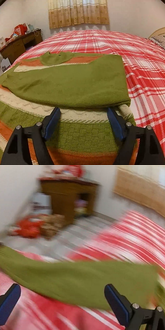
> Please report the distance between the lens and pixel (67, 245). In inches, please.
50.8
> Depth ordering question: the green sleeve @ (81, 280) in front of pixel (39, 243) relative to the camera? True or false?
True
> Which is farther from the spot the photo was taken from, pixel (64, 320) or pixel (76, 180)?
pixel (76, 180)
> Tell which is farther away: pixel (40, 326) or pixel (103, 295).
pixel (103, 295)
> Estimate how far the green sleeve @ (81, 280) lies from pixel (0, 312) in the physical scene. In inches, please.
6.5
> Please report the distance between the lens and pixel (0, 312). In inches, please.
1.7
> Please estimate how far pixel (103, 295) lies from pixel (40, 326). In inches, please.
5.0
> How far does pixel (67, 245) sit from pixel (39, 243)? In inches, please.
14.2
